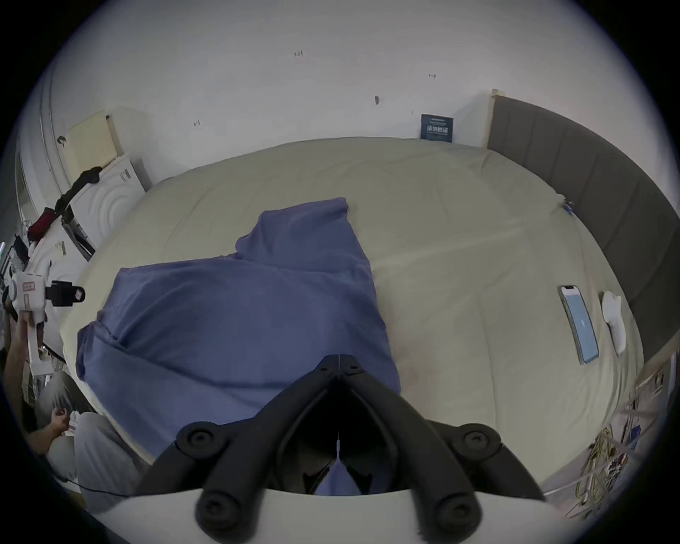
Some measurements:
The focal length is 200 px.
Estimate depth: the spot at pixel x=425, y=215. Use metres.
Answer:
The depth is 0.343 metres.
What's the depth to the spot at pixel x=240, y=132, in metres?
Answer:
I'd say 0.822 metres.
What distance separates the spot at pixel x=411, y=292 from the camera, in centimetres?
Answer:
Maybe 24.8 centimetres.
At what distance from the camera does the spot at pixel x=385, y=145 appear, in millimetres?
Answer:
655 millimetres.
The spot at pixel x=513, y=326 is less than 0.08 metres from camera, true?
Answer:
Nope
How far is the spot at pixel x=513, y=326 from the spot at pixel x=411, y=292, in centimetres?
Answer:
My estimate is 15.5 centimetres.
